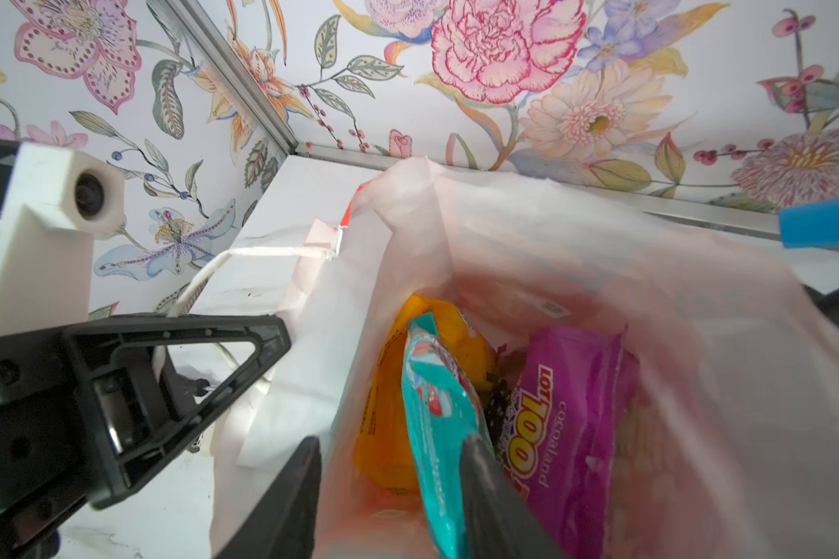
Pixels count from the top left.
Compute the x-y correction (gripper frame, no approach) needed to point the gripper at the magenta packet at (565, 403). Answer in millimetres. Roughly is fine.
103 to the right; 57 down

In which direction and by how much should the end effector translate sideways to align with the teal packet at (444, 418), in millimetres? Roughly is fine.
23 to the right

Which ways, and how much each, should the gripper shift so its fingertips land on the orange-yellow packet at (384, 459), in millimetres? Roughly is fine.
0 to the right; 126 down; 84 forward

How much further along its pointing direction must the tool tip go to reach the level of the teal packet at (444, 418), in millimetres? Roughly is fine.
21

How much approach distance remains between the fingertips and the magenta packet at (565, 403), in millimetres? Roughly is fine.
67

